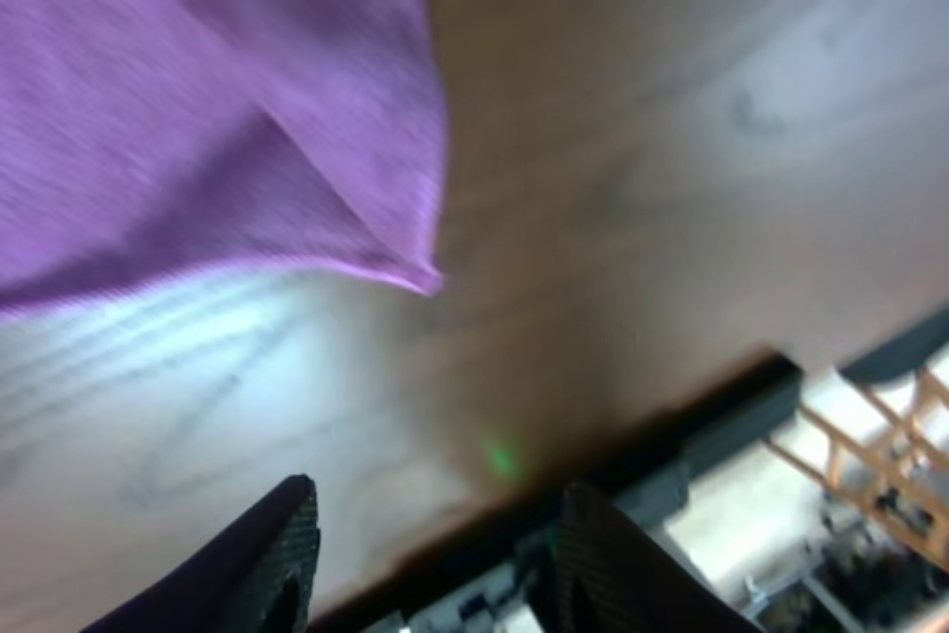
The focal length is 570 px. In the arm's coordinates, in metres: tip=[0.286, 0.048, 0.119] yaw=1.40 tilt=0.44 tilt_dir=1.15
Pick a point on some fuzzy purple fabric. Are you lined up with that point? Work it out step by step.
Fuzzy purple fabric: pixel (132, 141)
Going straight down, the gripper lands at: (299, 266)
Error right in the image ≈ -0.040 m
Error up in the image ≈ 0.037 m
Image right, in the arm's axes = (cos(yaw), sin(yaw)) = (cos(1.40), sin(1.40)) = (0.170, 0.985)
Image up, in the arm's axes = (-sin(yaw), cos(yaw)) = (-0.985, 0.170)
Move = error right × image right + error up × image up = -0.040 × (0.170, 0.985) + 0.037 × (-0.985, 0.170) = (-0.043, -0.033) m
New position = tip + move = (0.286, 0.048) + (-0.043, -0.033) = (0.243, 0.015) m
Distance to move = √((-0.043)² + (-0.033)²) = 0.054 m
Lined up (within 0.02 m)? 0.054 ≥ 0.02, so no
